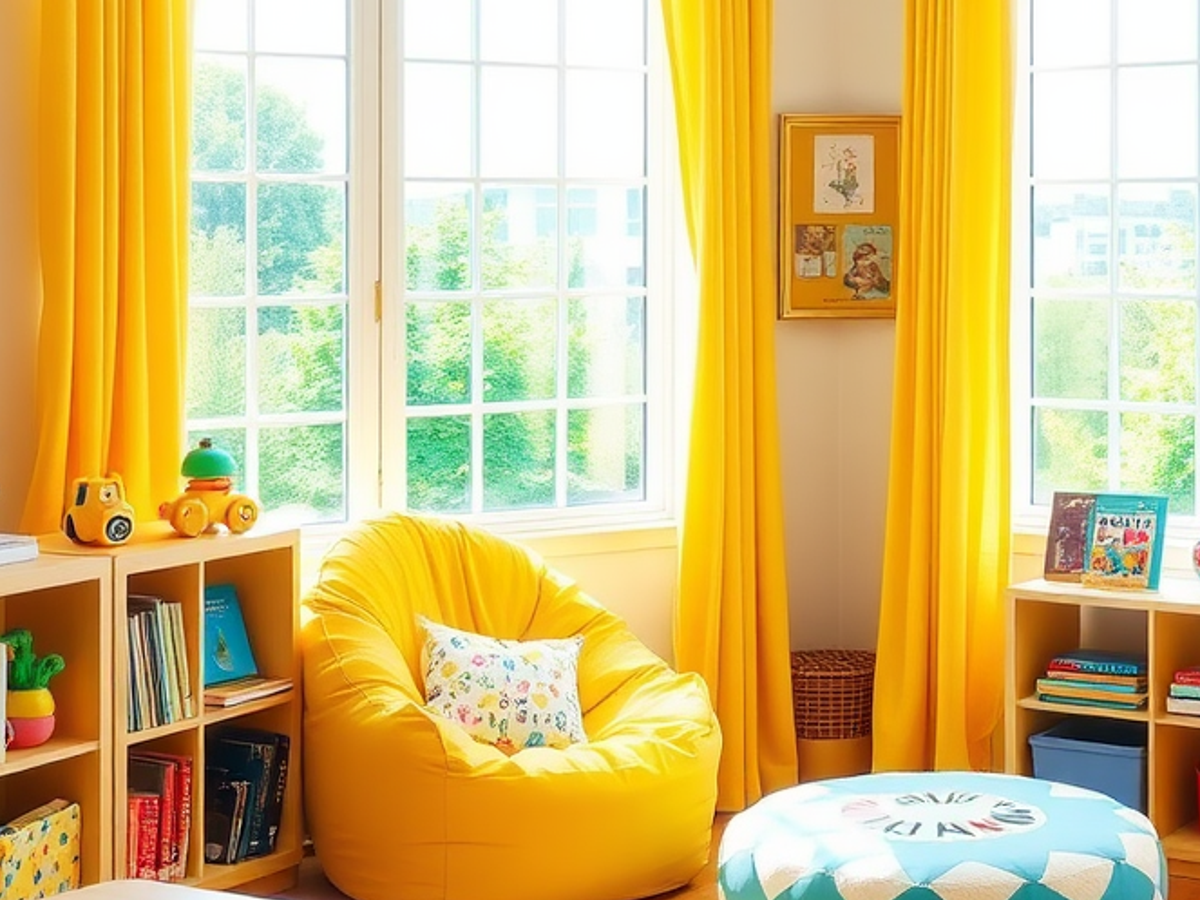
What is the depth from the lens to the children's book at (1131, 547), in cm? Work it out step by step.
Opposite edges: (1131, 493), (1121, 586)
Real span parallel to the image plane ≈ 20.5 cm
Span in pixels = √((1131 - 1121)² + (586 - 493)²) = 94 px
Focal length ≈ 2250 px
Distance from the camera = focal length × real span / span in pixels = 2250 × 20.5 / 94 = 490.7 cm
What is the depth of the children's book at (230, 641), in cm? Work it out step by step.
Opposite edges: (224, 582), (232, 683)
Real span parallel to the image plane ≈ 20.2 cm
Span in pixels = √((232 - 224)² + (683 - 582)²) = 101 px
Distance from the camera = focal length × real span / span in pixels = 2250 × 20.2 / 101 = 450.0 cm
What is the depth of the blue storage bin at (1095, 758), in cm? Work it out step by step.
Opposite edges: (1031, 761), (1147, 761)
Real span parallel to the image plane ≈ 25.6 cm
Span in pixels = 1147 - 1031 = 116 px
Distance from the camera = focal length × real span / span in pixels = 2250 × 25.6 / 116 = 496.6 cm
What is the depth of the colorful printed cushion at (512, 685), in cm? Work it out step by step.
Opposite edges: (423, 685), (577, 685)
Real span parallel to the image plane ≈ 31.8 cm
Span in pixels = 577 - 423 = 154 px
Distance from the camera = focal length × real span / span in pixels = 2250 × 31.8 / 154 = 464.6 cm
